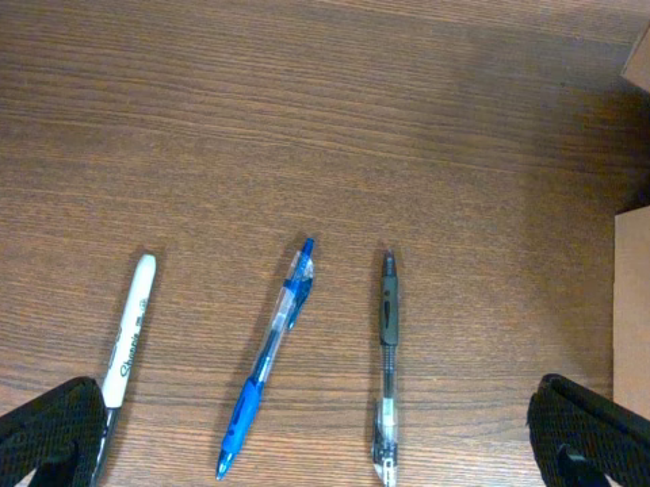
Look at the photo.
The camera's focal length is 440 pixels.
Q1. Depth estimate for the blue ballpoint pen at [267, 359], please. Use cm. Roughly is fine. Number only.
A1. 25

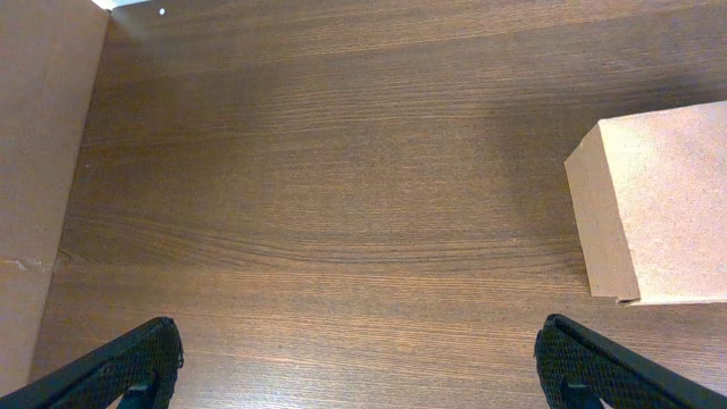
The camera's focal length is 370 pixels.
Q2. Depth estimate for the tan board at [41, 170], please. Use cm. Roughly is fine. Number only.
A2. 50

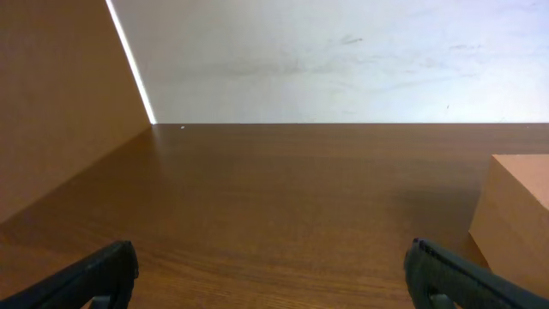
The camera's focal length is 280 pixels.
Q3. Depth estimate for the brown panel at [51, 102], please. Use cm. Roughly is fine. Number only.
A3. 51

